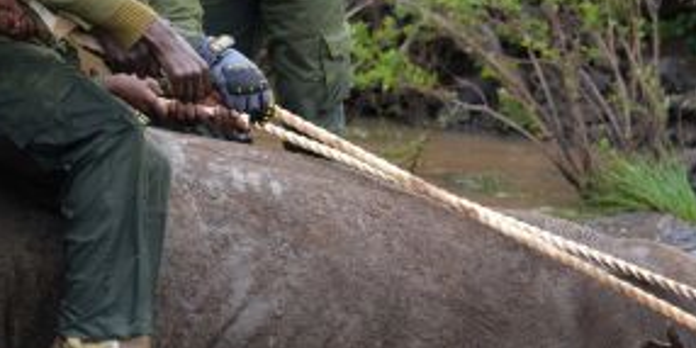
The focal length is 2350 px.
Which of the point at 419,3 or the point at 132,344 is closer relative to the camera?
the point at 132,344

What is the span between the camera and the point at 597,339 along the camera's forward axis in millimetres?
6906

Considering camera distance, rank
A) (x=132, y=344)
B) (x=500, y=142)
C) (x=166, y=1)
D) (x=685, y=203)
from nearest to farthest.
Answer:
(x=132, y=344) → (x=166, y=1) → (x=685, y=203) → (x=500, y=142)

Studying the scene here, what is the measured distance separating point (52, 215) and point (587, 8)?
8417 millimetres

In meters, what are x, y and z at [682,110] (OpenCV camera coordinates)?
(2.36, -0.45, 16.69)

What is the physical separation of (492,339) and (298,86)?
3.68 meters

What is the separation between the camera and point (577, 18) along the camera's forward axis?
1515 cm

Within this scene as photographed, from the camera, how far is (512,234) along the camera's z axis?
652cm

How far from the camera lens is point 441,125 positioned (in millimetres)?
17543

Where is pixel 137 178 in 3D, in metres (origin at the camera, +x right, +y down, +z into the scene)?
(-0.57, 0.01, 6.31)

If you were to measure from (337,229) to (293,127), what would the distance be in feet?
1.83

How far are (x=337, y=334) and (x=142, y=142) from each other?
871 mm

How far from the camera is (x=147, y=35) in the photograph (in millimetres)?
6245

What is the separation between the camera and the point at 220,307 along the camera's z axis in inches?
264

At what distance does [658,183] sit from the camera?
47.5 feet

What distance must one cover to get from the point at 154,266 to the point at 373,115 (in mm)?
11600

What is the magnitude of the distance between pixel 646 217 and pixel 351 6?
150 inches

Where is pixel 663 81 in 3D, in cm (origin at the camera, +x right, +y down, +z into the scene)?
(228, -67, 1717)

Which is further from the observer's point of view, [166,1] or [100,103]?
[166,1]

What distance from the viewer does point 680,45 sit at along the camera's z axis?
18.5m

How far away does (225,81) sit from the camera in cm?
651

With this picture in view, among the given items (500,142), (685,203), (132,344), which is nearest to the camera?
(132,344)
